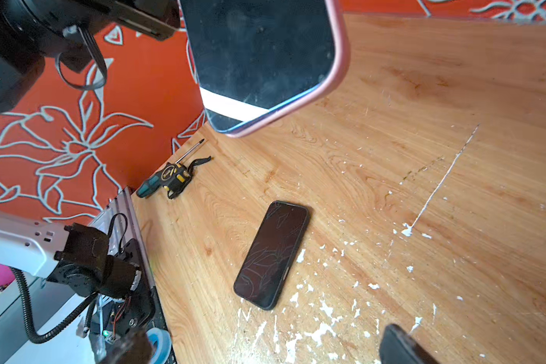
* **the phone located at column 272, row 255 max extent:** 151 millimetres
